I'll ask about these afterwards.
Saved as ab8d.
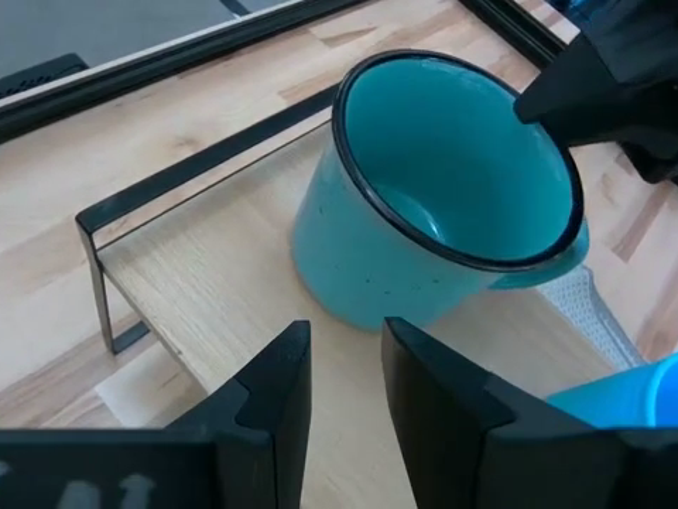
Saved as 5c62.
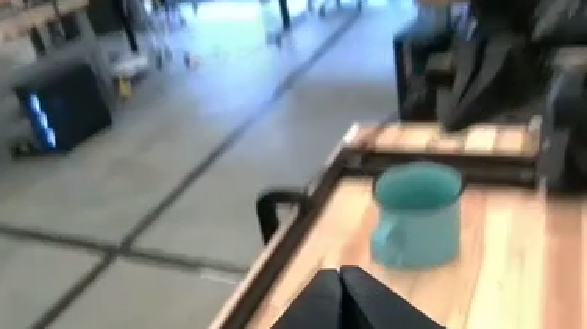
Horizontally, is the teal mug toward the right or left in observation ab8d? right
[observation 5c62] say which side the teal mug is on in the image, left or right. right
